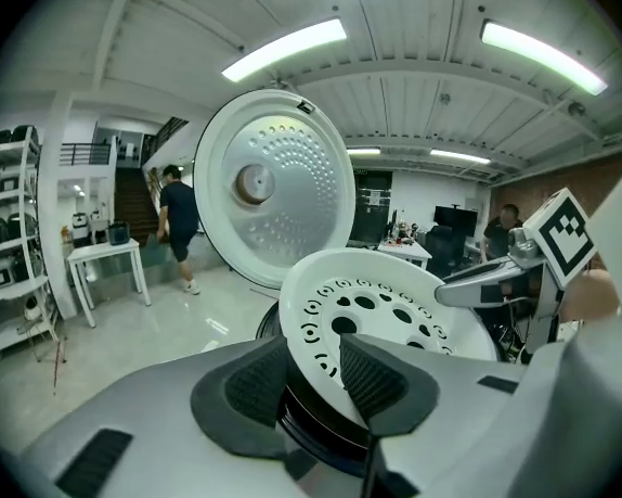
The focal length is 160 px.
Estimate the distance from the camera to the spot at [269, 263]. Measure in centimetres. It's 19 centimeters away.
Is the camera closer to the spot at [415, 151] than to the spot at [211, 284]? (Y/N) N
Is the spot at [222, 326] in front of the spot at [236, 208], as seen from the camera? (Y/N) N
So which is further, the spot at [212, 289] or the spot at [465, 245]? That would be the spot at [465, 245].
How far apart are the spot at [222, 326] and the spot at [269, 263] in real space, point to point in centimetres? It comes to 165 centimeters.
